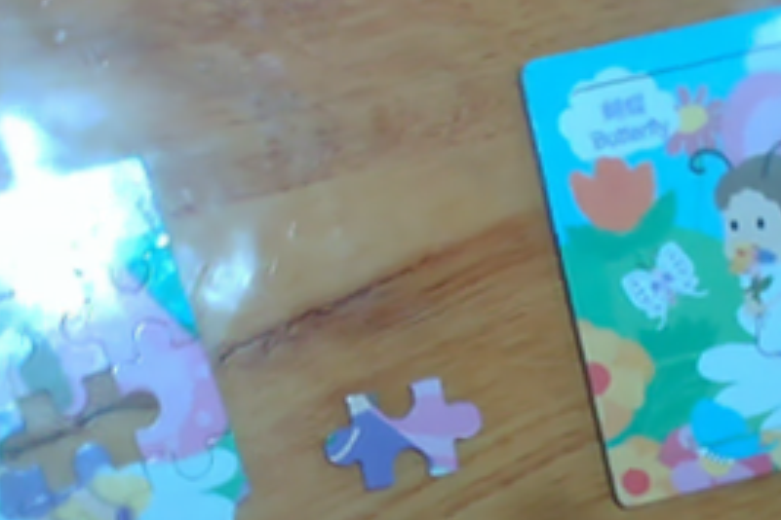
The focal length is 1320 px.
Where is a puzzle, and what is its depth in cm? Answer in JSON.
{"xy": [440, 425], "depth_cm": 42.6}
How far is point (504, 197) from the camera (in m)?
0.43
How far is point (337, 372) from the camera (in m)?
0.42
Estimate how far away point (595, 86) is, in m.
0.43
